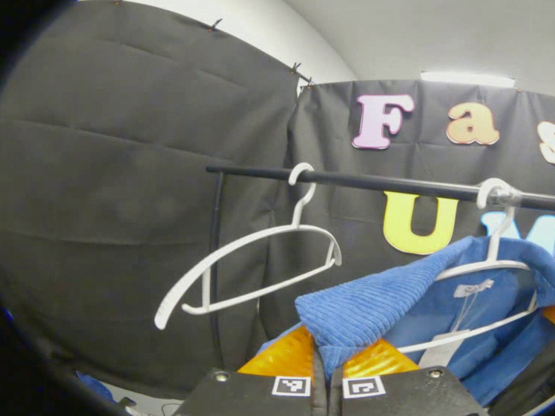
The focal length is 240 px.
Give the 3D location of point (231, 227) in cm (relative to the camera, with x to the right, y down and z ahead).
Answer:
(-21.4, 10.2, 108.6)

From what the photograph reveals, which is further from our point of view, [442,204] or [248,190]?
[248,190]

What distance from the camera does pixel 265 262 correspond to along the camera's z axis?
1.237m

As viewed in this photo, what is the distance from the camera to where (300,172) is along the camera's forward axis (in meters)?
0.318

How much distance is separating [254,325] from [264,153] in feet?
3.566

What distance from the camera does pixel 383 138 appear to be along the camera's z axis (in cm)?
98.9

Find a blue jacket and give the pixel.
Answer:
(401, 299)

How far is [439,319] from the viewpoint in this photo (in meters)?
0.192

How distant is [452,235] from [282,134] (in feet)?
3.452

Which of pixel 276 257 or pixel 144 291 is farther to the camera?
pixel 276 257

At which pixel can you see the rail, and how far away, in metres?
(417, 187), 0.225 metres

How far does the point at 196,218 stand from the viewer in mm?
972

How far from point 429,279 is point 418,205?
0.850 m

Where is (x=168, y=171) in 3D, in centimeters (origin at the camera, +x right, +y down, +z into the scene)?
(-44.5, -15.5, 86.9)

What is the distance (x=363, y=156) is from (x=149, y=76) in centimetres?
108.4

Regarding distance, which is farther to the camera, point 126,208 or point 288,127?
point 288,127

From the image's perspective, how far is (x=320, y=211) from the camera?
110.9 centimetres

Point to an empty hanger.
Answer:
(247, 271)

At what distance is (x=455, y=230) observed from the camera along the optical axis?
2.469 ft

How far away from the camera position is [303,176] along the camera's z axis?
318 millimetres
